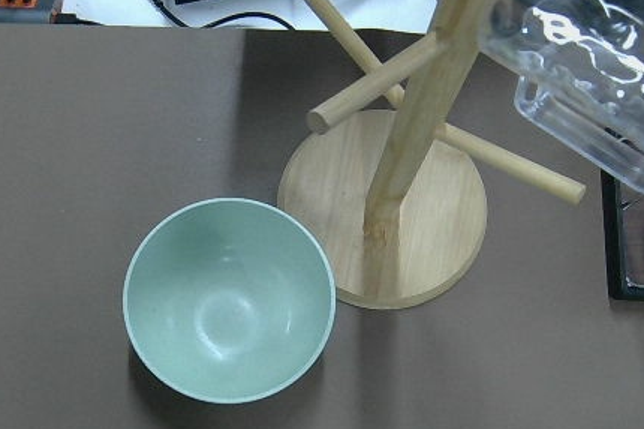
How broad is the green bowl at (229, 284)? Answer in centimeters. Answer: Looks like 13.3 centimeters.
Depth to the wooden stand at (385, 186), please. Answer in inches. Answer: I'd say 17.2 inches.
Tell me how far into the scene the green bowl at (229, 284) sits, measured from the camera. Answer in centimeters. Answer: Its depth is about 47.9 centimeters.
